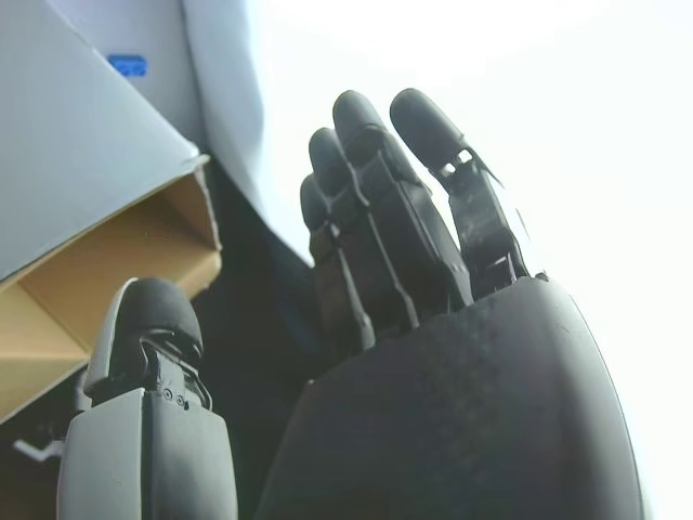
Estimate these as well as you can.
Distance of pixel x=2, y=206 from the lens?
6.1 inches

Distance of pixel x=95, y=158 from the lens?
6.9 inches

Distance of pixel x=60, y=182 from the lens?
6.6 inches

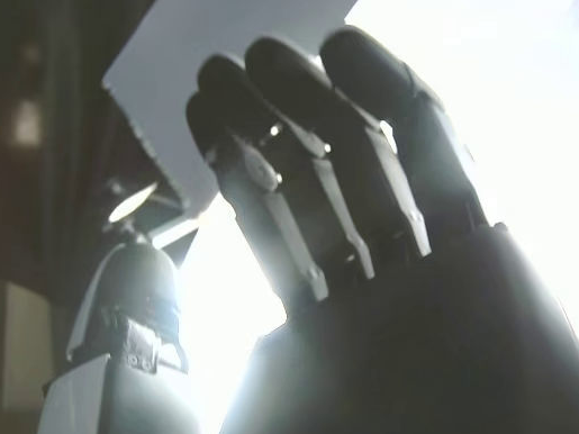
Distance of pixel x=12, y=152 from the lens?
31.5 inches

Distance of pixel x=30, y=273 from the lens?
35.9 inches

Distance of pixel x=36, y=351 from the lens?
77.3 inches

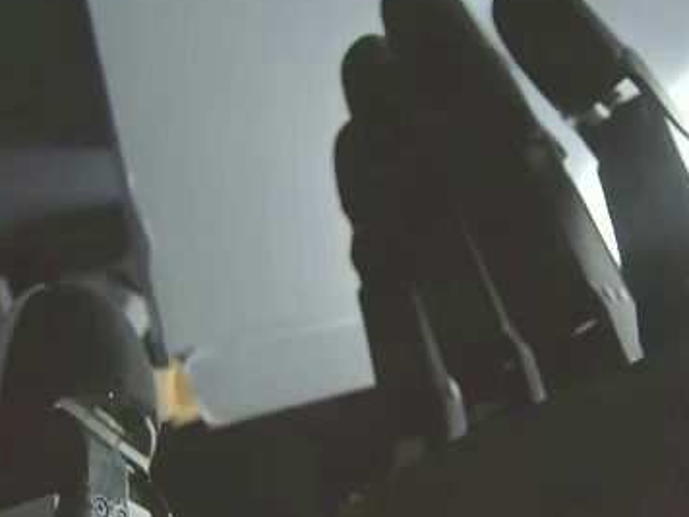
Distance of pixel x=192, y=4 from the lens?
10.6 inches

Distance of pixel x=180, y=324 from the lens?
8.8 inches

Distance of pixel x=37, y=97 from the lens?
14.6 inches

